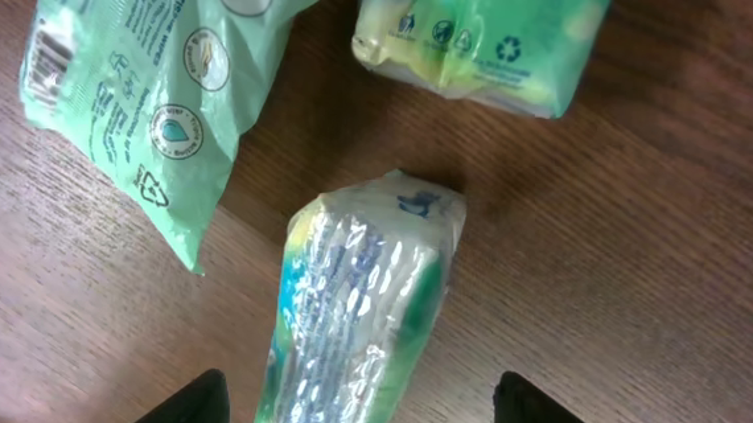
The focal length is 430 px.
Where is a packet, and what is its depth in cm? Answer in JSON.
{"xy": [493, 52], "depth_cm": 8.8}
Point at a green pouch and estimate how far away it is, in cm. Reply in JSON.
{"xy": [147, 73], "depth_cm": 10.8}
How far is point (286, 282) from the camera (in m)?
0.095
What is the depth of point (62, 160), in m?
0.156
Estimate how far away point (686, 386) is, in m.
0.123
